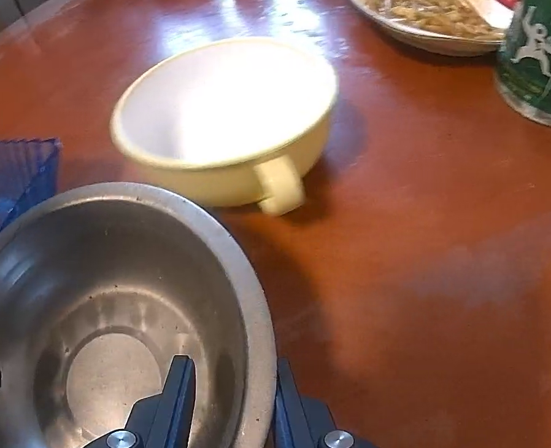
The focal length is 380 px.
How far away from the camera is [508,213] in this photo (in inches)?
6.92

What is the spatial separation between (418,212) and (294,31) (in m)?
0.213

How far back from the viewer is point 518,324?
0.141 m

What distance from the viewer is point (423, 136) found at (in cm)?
21.3

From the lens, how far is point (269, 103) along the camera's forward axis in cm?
20.4

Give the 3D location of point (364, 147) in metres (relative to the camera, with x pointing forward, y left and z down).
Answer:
(0.211, -0.051, -0.044)

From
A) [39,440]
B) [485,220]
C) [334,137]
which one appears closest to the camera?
[39,440]

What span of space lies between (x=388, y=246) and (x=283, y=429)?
10.9cm

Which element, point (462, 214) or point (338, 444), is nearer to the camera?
point (338, 444)

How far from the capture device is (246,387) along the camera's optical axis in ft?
0.318

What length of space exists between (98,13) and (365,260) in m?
0.507

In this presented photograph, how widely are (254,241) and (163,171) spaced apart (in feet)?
0.179

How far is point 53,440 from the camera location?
0.403ft

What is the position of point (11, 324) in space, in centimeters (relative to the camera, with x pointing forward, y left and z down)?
(13.7, 11.9, 4.3)

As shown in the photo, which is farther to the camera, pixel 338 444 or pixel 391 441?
pixel 391 441

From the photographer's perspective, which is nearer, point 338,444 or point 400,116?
point 338,444

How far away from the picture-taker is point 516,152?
20.2 centimetres

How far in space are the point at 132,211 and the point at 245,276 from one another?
2.22 inches

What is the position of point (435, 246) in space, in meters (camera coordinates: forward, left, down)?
(0.169, -0.076, 0.009)

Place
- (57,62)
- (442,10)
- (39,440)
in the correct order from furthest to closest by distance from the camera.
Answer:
(57,62), (442,10), (39,440)

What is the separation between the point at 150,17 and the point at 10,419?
0.422 meters

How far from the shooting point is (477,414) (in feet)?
0.401

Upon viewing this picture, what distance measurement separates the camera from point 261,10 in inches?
13.59
